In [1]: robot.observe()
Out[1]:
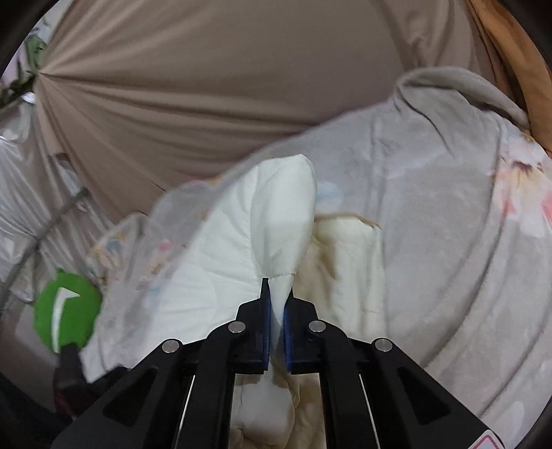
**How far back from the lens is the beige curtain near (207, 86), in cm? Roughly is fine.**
46 cm

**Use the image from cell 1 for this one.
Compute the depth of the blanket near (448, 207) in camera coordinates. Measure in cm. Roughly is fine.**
22 cm

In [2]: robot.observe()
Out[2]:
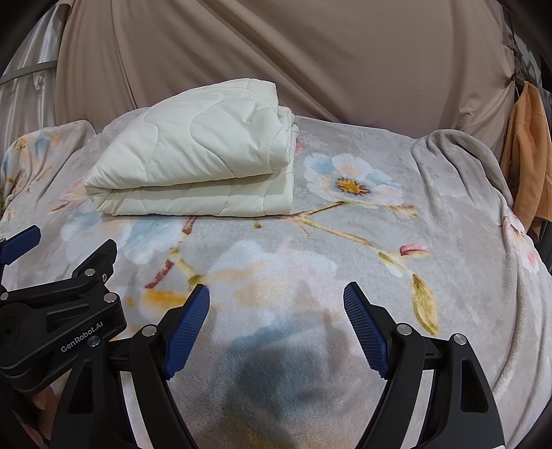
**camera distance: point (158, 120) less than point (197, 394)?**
No

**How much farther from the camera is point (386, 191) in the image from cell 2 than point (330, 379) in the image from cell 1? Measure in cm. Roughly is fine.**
26 cm

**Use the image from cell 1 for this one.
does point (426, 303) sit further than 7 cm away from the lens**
Yes

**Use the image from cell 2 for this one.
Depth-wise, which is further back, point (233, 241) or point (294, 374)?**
Point (233, 241)

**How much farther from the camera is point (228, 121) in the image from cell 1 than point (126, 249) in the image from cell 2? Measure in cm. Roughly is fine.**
38 cm

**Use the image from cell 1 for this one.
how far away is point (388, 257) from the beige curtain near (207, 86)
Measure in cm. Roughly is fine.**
59 cm

